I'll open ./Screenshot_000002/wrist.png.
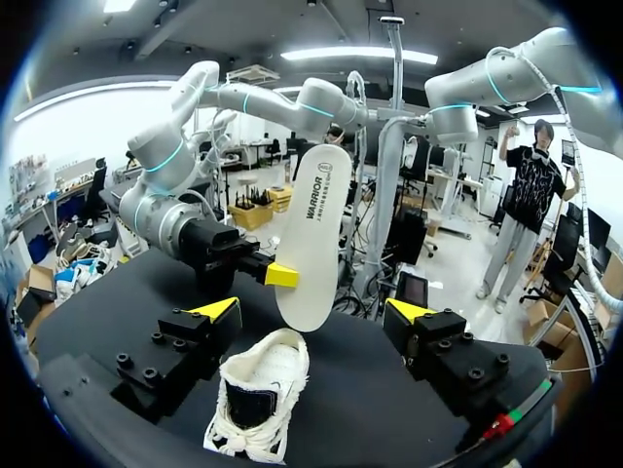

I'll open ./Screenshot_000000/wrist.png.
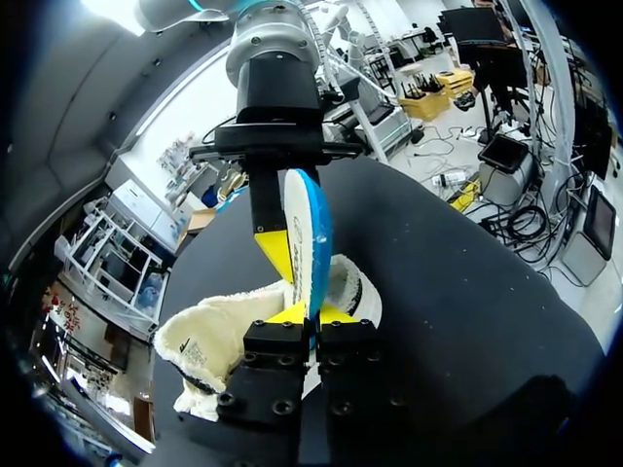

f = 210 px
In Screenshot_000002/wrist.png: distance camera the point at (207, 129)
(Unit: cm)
Estimated at 113.0 centimeters.

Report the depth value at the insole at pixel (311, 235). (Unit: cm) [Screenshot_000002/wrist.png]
Roughly 24.8 centimeters from the viewpoint.

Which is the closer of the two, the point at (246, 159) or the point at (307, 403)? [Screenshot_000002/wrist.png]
The point at (307, 403) sits closer.

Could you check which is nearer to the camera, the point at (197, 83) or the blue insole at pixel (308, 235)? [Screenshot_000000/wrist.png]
It looks like the blue insole at pixel (308, 235) is nearer.

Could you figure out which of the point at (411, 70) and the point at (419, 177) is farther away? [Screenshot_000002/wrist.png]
The point at (411, 70), by depth.

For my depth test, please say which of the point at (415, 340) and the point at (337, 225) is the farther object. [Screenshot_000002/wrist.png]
The point at (337, 225) is the more distant one.

